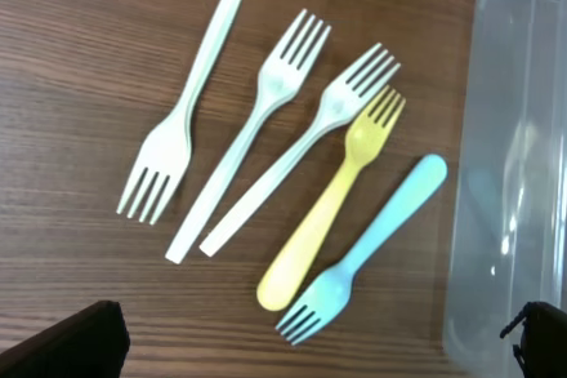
If the image centre were the origin and the x-axis pointed left, would the yellow utensil seen at (371, 127)'s x value be positive or negative?
negative

From the camera's view, does putting your hand on the right side of the yellow utensil seen at (371, 127) and pushing move the yellow utensil seen at (371, 127) toward the white utensil seen at (163, 159)?
yes

